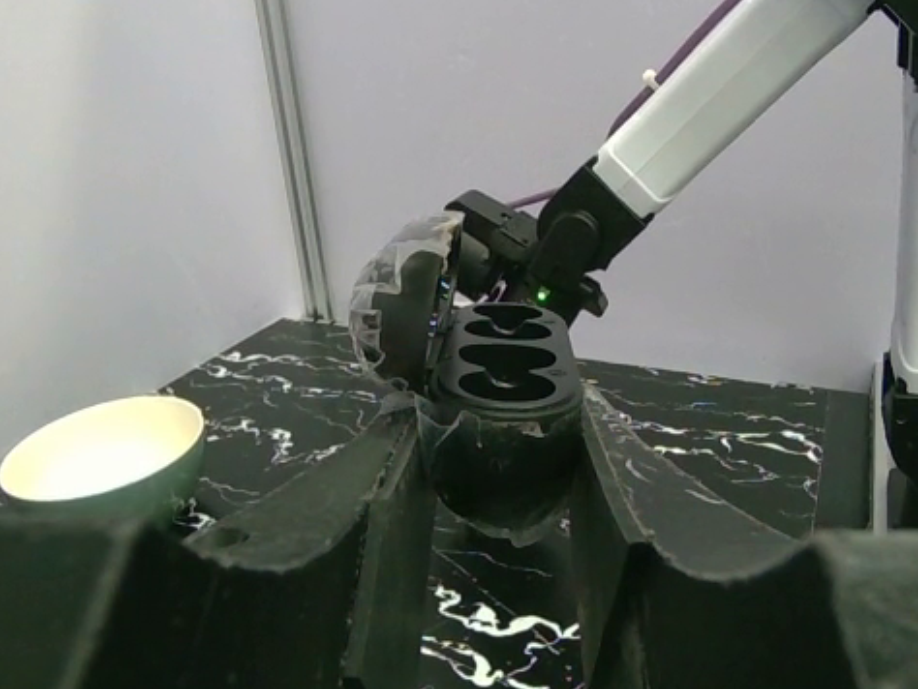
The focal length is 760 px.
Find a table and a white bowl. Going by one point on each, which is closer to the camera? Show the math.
Table: pixel (702, 415), depth ≈ 74.4 cm
White bowl: pixel (101, 449), depth ≈ 65.3 cm
Comparison: 65.3 < 74.4
Closer: white bowl
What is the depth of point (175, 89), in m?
0.839
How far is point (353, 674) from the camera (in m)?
0.063
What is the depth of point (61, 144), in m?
0.726
